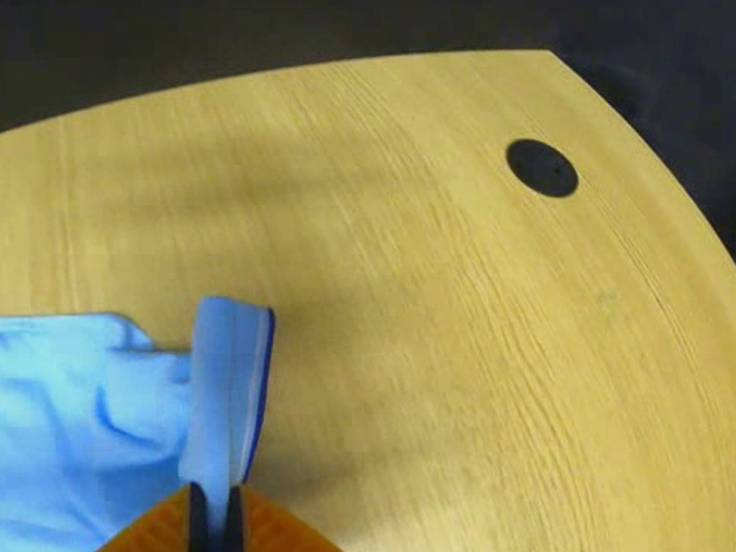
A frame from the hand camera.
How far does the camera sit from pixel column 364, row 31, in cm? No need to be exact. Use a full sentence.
The estimated depth of pixel column 364, row 31 from the camera is 31 cm.
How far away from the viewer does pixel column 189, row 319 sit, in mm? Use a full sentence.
Pixel column 189, row 319 has a depth from the camera of 211 mm.
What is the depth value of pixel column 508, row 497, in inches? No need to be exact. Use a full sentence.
From the lens, pixel column 508, row 497 is about 8 in away.
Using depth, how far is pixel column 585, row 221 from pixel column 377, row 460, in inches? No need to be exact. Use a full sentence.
As the crow flies, pixel column 585, row 221 to pixel column 377, row 460 is 8 in.
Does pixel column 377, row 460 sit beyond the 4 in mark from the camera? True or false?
true
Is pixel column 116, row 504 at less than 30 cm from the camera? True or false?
true
